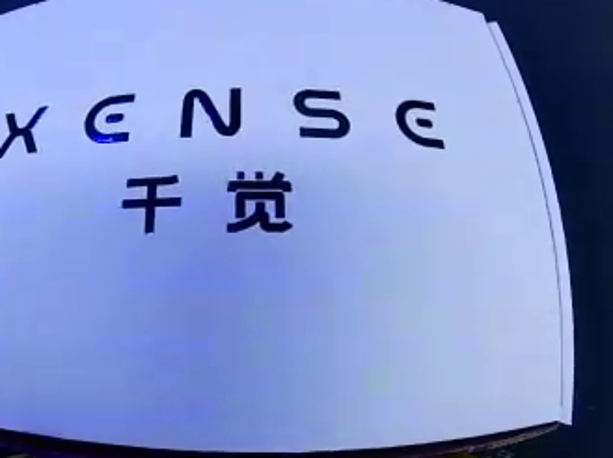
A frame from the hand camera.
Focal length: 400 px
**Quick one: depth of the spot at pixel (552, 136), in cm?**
16.4

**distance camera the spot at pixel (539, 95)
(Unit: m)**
0.172

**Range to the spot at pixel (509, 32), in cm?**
18.7

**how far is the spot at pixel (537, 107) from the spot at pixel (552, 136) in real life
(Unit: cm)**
1.7

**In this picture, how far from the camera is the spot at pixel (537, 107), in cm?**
16.8

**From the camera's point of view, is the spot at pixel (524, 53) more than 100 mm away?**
Yes.

